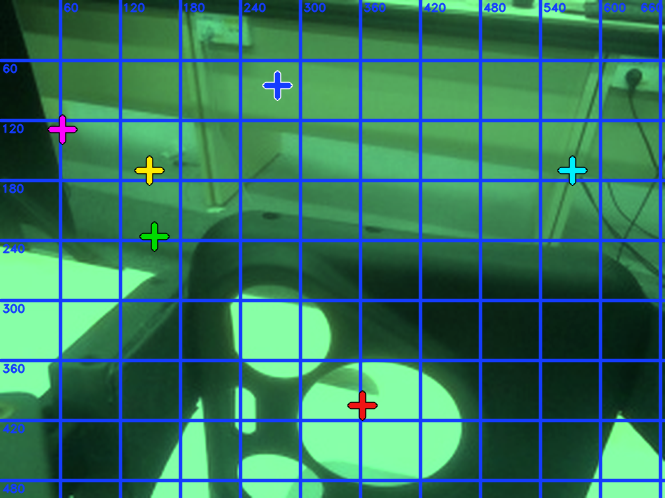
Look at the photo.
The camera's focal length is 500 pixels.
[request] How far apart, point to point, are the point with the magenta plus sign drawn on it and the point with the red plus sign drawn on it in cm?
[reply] Roughly 267 centimeters.
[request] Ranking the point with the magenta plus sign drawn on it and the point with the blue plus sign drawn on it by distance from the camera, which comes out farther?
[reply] The point with the magenta plus sign drawn on it.
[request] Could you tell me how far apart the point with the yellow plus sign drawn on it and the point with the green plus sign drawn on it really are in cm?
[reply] Roughly 55 centimeters.
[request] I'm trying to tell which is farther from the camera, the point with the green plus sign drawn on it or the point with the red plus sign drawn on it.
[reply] The point with the green plus sign drawn on it.
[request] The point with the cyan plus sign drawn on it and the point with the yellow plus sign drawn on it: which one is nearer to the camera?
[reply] The point with the cyan plus sign drawn on it.
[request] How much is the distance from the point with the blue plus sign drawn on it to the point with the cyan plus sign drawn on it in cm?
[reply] Roughly 93 centimeters.
